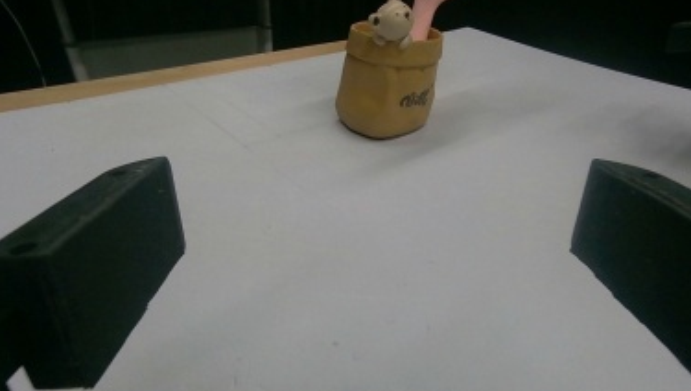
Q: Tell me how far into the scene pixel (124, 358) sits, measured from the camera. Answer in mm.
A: 158 mm
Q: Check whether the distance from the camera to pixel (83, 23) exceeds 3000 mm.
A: No
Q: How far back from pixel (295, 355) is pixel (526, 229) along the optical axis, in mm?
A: 79 mm
